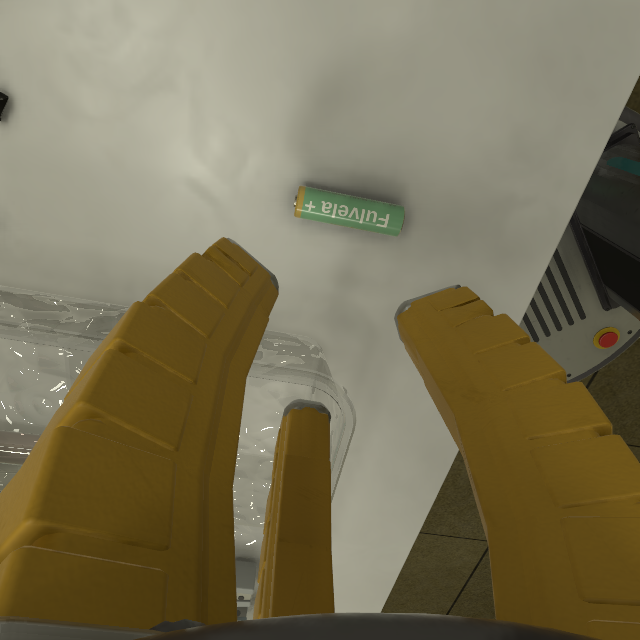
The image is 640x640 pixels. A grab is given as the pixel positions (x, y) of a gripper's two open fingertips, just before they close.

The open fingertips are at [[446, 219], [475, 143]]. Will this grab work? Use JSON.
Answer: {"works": false, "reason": "misses"}

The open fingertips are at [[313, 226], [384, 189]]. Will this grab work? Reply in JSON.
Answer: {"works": false, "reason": "finger_hits_object"}

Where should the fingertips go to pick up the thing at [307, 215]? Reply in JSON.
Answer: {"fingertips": [[339, 245], [357, 168]]}

